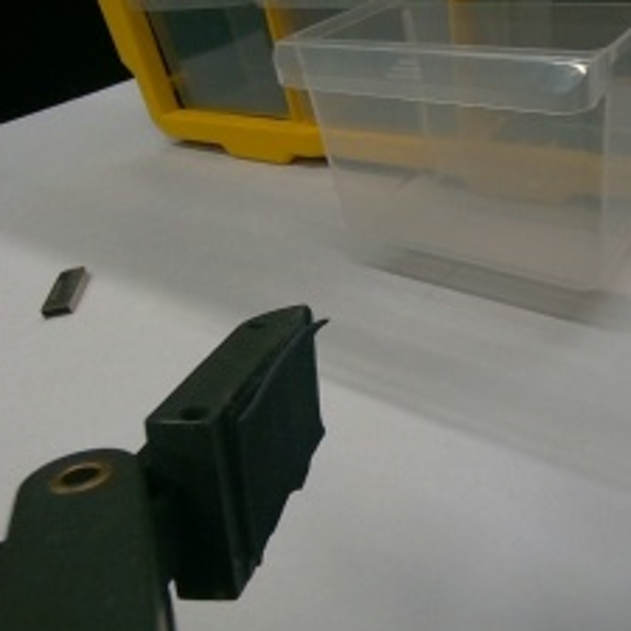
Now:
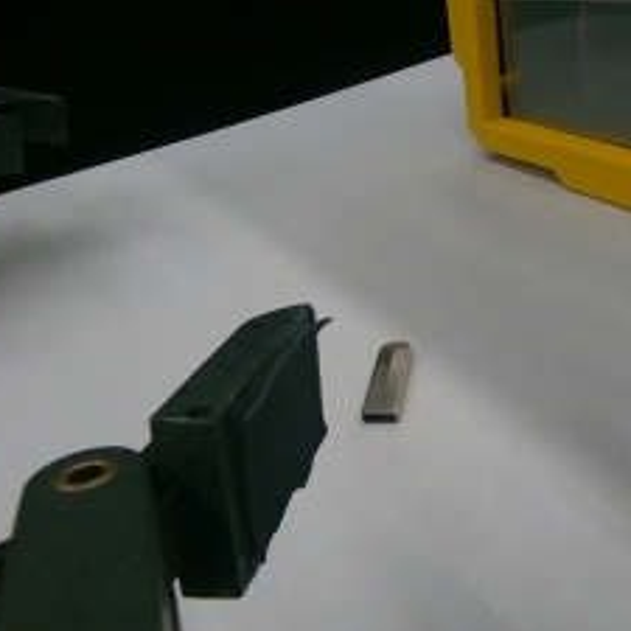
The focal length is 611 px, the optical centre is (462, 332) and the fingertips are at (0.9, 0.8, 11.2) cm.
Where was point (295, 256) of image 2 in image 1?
out of view
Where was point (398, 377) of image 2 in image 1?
[74, 287]
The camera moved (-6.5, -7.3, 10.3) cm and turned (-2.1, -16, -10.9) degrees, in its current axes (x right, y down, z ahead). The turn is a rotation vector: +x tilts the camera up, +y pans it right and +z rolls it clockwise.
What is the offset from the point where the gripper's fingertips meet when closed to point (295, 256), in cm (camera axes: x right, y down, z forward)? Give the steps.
Match in image 1: out of view, so can't triangulate
Depth by eye ≈ 29.5 cm
Right of the camera = (x - centre x) · depth / focal length = (295 - 462) · 29.5 / 611 = -8.1 cm
Down from the camera = (y - centre y) · depth / focal length = (256 - 332) · 29.5 / 611 = -3.7 cm
Offset = (right, down, depth) - fingertips = (-8.1, -3.7, 29.5) - (0.9, 0.8, 11.2) = (-9.0, -4.5, 18.3) cm
If I closed now, would that point be between the fingertips? no
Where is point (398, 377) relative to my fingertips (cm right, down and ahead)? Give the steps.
Match in image 1: (74, 287)
Lens distortion: small
Corrected for the turn = (74, 287) rotated by (2.1, 16, 10.9) degrees = (295, 222)
Parallax in y = 222 - 377 = -155 px
Pixels from centre = 222 - 332 = -110 px
Depth = (focal length · move down - pixels from centre · move ahead) / parallax = (611 · (-7.3) - (-110) · 10.3) / (-155) = (-4460.3 - (-1133)) / (-155) = -3327.3 / (-155) = 21.5 cm
Right of the camera = (x - centre x) · depth / focal length = (398 - 462) · 21.5 / 611 = -2.3 cm
Down from the camera = (y - centre y) · depth / focal length = (377 - 332) · 21.5 / 611 = 1.6 cm
Offset = (right, down, depth) - fingertips = (-2.3, 1.6, 21.5) - (0.9, 0.8, 11.2) = (-3.2, 0.8, 10.3) cm
If I closed now, would that point be between the fingertips? no
